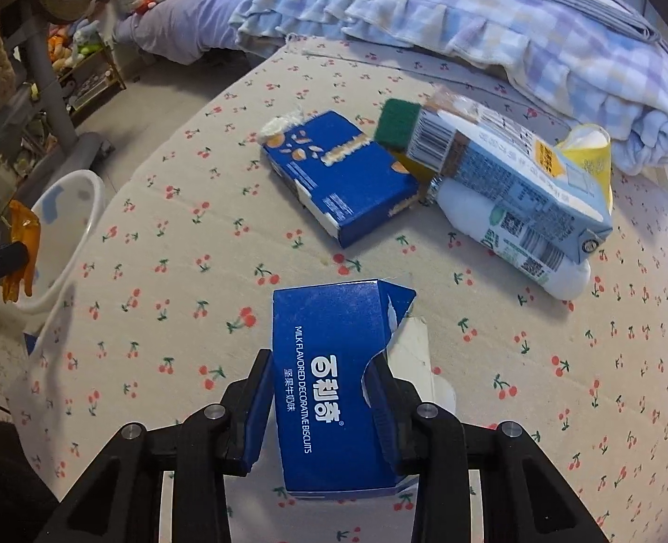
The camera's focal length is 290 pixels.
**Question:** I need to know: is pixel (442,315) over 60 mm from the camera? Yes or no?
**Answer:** yes

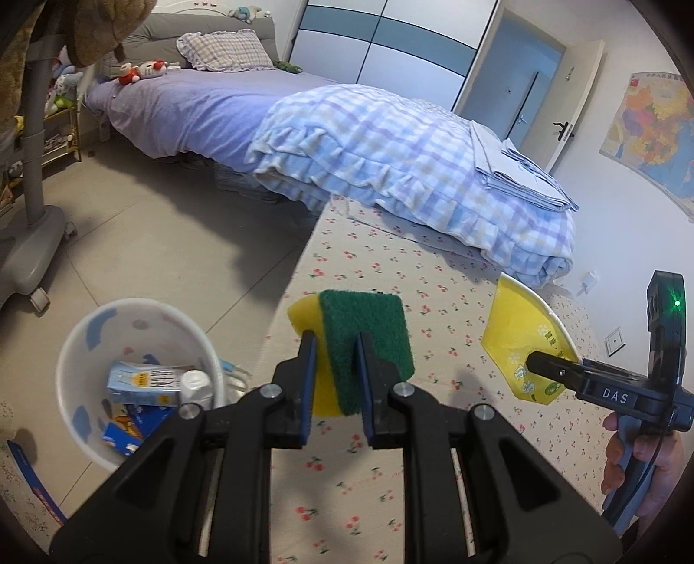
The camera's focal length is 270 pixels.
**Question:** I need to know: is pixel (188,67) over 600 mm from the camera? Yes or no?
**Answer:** yes

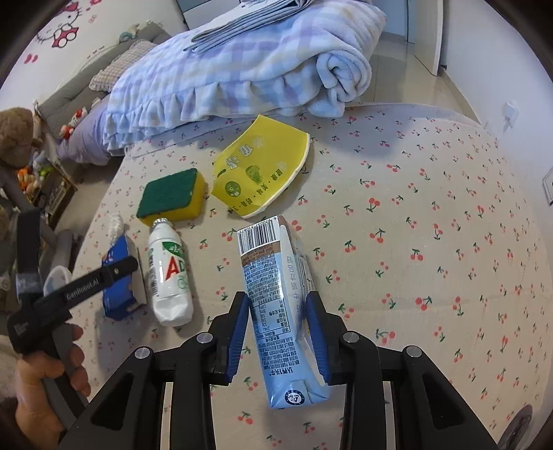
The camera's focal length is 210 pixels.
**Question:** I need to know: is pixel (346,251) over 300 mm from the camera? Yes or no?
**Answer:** no

